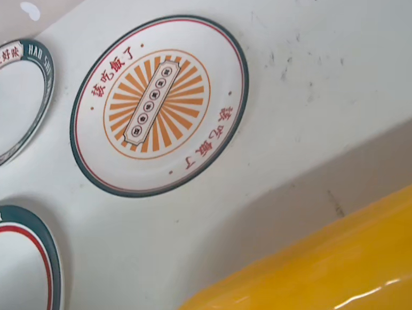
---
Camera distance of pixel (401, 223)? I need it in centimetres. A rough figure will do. Depth: 19 centimetres.
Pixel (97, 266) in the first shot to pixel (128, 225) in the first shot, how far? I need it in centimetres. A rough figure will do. They're about 4 centimetres apart.
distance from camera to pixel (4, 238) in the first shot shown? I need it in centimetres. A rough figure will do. Roughly 33 centimetres.
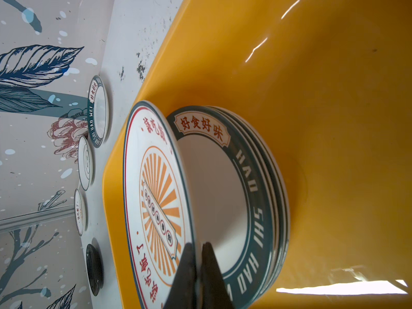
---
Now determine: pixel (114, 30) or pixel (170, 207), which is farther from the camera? Pixel (114, 30).
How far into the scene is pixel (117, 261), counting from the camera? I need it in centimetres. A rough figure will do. I'd say 24 centimetres.
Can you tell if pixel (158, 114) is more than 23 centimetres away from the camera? nope
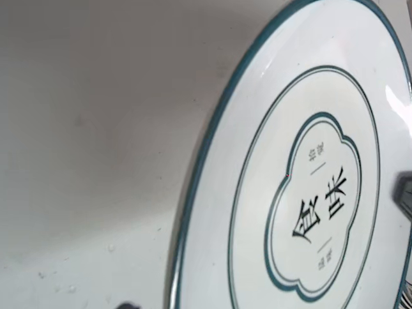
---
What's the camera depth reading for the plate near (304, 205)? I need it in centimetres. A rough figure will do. The camera is 18 centimetres from the plate near (304, 205).
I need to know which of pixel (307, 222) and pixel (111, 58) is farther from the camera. Pixel (111, 58) is deeper.
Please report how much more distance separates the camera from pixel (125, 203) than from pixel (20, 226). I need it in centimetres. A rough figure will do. It's 4 centimetres deeper.
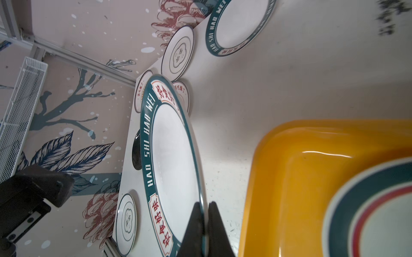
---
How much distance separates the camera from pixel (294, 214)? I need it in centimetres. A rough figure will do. Estimated at 19 centimetres.
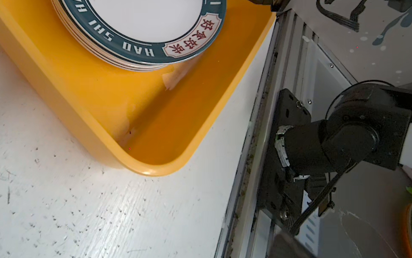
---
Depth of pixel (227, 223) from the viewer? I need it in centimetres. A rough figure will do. Somewhere near 36 centimetres.
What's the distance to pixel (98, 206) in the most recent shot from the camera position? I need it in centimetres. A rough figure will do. Maybe 25 centimetres.
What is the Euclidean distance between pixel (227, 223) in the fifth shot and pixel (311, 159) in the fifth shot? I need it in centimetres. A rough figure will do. Just about 14 centimetres.
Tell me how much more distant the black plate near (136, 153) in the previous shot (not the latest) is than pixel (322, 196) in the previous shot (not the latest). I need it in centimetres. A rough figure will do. Around 38 centimetres, I think.
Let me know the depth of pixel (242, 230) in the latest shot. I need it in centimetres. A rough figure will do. Maybe 37 centimetres.
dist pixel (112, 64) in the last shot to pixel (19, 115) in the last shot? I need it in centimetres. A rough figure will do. About 10 centimetres.
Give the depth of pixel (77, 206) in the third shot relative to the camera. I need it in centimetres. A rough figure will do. That's 26 centimetres.
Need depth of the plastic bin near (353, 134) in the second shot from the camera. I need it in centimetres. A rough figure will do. It's about 12 centimetres away.
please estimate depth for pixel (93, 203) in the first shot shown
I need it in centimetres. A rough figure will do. 33 centimetres.
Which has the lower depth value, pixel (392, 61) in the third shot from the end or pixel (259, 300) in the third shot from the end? Pixel (259, 300) in the third shot from the end, it seems.
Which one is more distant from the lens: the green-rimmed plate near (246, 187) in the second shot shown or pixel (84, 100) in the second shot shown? Looks like pixel (84, 100) in the second shot shown.
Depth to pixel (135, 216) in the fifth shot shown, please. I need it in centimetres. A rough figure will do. I'd say 28 centimetres.
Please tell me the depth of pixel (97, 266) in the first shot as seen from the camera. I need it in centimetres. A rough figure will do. The camera is 30 centimetres from pixel (97, 266) in the first shot.
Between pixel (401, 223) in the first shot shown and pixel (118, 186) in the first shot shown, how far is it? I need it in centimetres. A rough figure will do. Just about 22 centimetres.
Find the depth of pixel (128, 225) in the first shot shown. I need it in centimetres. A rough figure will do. Roughly 31 centimetres.
